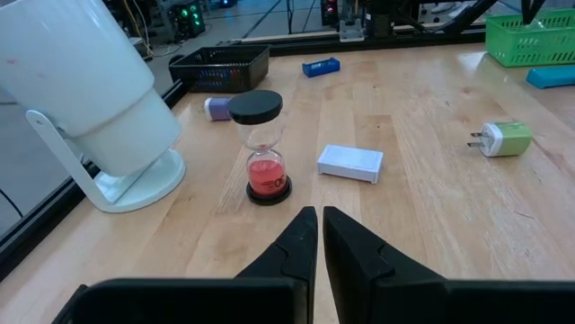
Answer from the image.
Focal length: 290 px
### If the photo were cut vertically halfway between the hourglass and the green-and-white plug adapter, would the green-and-white plug adapter be on the right or left piece? Answer in JSON.
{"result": "right"}

### If the white block at [348, 162] and the green-and-white plug adapter were accidentally swapped, on which side of the white block at [348, 162] would the green-and-white plug adapter then be, right or left? Answer in JSON.
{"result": "left"}

### Suppose someone rolled the white cylinder at [76, 76] directly at the white block at [348, 162]. Would it head toward the right or left of the photo? Answer in JSON.
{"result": "right"}

### When the white cylinder at [76, 76] is pulled away from the hourglass, which side of the white cylinder at [76, 76] goes first, right or left? Answer in JSON.
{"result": "left"}

### If a printer prints this photo starting from its bottom edge, which of the hourglass or the white block at [348, 162] gets printed first? Answer in JSON.
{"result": "the white block"}

